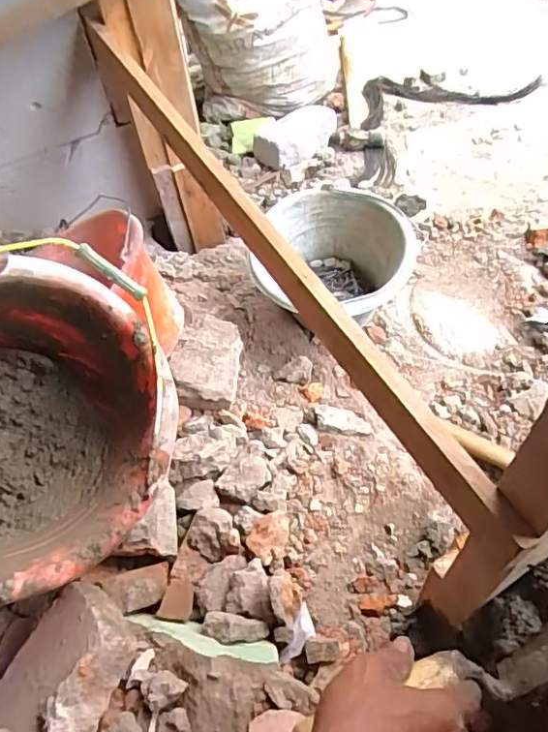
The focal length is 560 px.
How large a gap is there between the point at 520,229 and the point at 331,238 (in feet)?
1.467

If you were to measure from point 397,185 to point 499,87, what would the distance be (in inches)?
42.34

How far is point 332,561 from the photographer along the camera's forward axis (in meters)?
0.731

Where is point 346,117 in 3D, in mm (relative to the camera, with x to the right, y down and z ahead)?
(200, -682, 1521)

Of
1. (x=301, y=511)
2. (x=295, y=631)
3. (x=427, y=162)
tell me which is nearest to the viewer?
(x=295, y=631)

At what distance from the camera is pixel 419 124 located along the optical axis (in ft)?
4.816

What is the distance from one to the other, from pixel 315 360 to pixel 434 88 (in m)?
1.064

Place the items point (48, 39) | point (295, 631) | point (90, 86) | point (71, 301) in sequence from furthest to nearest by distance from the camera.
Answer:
1. point (90, 86)
2. point (48, 39)
3. point (295, 631)
4. point (71, 301)

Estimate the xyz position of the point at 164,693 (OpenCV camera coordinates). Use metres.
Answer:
(-0.103, 0.310, 0.537)

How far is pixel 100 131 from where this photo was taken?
3.358 feet

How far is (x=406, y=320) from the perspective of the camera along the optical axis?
1033 millimetres

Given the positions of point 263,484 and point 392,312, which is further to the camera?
point 392,312

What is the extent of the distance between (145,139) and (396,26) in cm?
183.0

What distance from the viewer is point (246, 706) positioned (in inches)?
20.50

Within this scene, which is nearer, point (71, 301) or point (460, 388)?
point (71, 301)

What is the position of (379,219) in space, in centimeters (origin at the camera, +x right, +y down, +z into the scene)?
(18.2, -25.3, 95.2)

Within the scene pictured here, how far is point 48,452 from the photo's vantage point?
0.654m

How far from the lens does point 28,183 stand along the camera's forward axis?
101.9cm

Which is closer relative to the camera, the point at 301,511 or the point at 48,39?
the point at 301,511

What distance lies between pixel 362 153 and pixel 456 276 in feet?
1.558

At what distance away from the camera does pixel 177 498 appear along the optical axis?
0.765 meters

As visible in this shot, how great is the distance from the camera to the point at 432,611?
0.633 metres

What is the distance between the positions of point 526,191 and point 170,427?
1.093m
